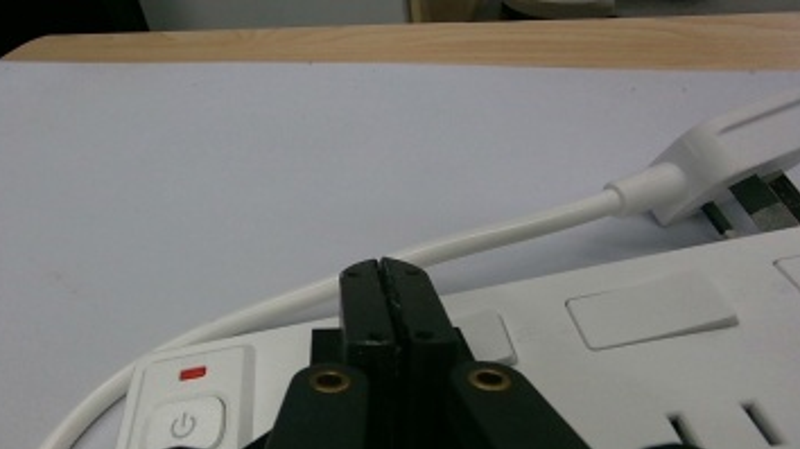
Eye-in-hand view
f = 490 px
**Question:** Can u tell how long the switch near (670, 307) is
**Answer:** roughly 2.9 cm

